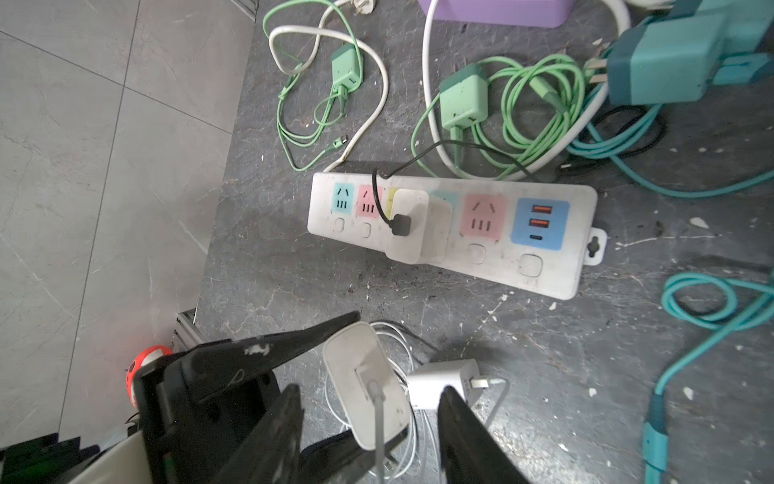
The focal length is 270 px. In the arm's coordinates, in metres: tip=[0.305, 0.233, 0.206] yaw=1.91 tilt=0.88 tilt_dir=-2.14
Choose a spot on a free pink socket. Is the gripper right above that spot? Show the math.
Free pink socket: pixel (482, 222)
Spot straight below the gripper: (493, 334)
Offset right in the image ≈ 0.006 m (measured parallel to the ground, though from here the point appears left of the landing spot)
Offset up in the image ≈ 0.090 m
Image right, in the arm's axes = (cos(yaw), sin(yaw)) = (cos(1.91), sin(1.91)) = (-0.333, 0.943)
Image up, in the arm's axes = (-sin(yaw), cos(yaw)) = (-0.943, -0.333)
Move = offset right × image right + offset up × image up = 0.006 × (-0.333, 0.943) + 0.090 × (-0.943, -0.333) = (-0.087, -0.024) m
Goal = tip + move = (0.305, 0.233) + (-0.087, -0.024) = (0.218, 0.209) m
Distance to move = √((-0.087)² + (-0.024)²) = 0.090 m
Lined up (within 0.02 m)? 0.090 ≥ 0.02, so no
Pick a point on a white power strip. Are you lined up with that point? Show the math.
White power strip: pixel (520, 234)
Spot straight below the gripper: (493, 334)
Offset right in the image ≈ 0.034 m
Offset up in the image ≈ 0.077 m
Image right, in the arm's axes = (cos(yaw), sin(yaw)) = (cos(1.91), sin(1.91)) = (-0.333, 0.943)
Image up, in the arm's axes = (-sin(yaw), cos(yaw)) = (-0.943, -0.333)
Move = offset right × image right + offset up × image up = 0.034 × (-0.333, 0.943) + 0.077 × (-0.943, -0.333) = (-0.084, 0.006) m
Goal = tip + move = (0.305, 0.233) + (-0.084, 0.006) = (0.221, 0.239) m
Distance to move = √((-0.084)² + 0.006²) = 0.084 m
Lined up (within 0.02 m)? 0.084 ≥ 0.02, so no
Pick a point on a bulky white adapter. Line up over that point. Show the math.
Bulky white adapter: pixel (439, 375)
Spot straight below the gripper: (493, 334)
Offset right in the image ≈ -0.033 m
Offset up in the image ≈ -0.029 m
Image right, in the arm's axes = (cos(yaw), sin(yaw)) = (cos(1.91), sin(1.91)) = (-0.333, 0.943)
Image up, in the arm's axes = (-sin(yaw), cos(yaw)) = (-0.943, -0.333)
Move = offset right × image right + offset up × image up = -0.033 × (-0.333, 0.943) + (-0.029) × (-0.943, -0.333) = (0.038, -0.021) m
Goal = tip + move = (0.305, 0.233) + (0.038, -0.021) = (0.343, 0.212) m
Distance to move = √(0.038² + (-0.021)²) = 0.043 m
Lined up before the move (within 0.02 m)? 0.043 ≥ 0.02, so no
